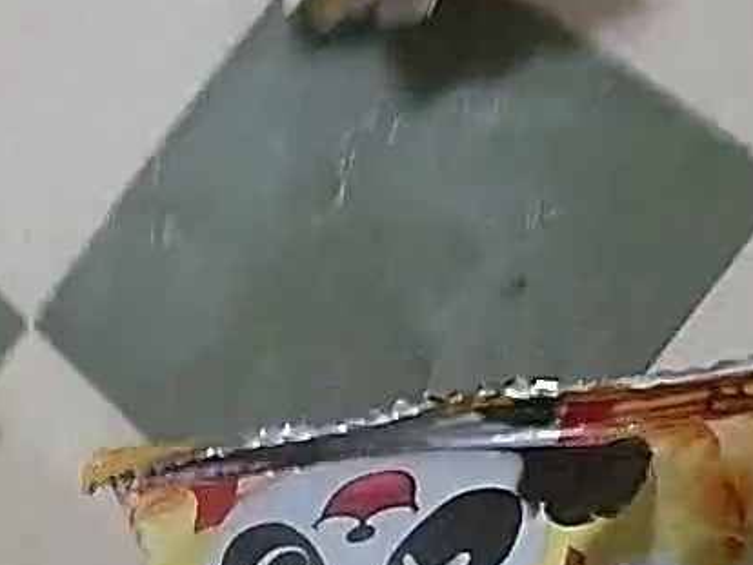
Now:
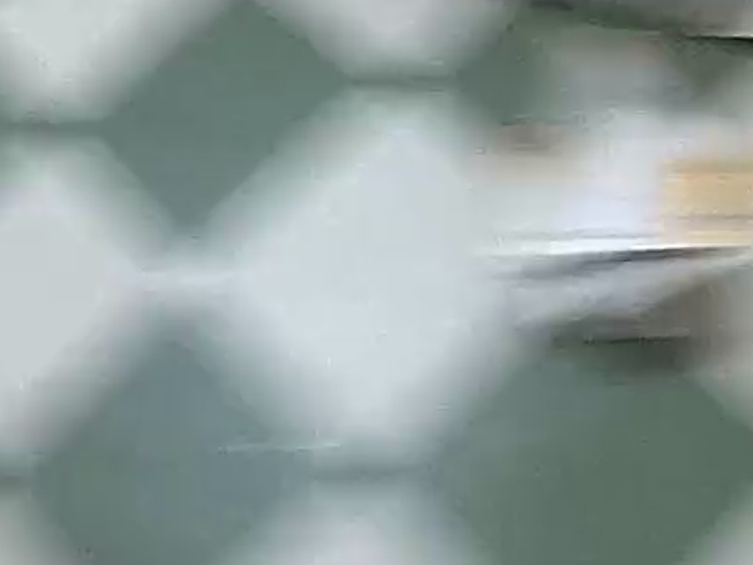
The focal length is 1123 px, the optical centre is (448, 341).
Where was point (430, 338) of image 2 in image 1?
[129, 90]
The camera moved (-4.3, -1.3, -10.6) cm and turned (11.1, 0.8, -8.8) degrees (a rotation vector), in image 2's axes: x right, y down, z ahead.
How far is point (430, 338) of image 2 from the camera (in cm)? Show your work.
Match in image 1: (129, 90)
Lens distortion: too large to triangulate
Depth by eye ~ 27.6 cm
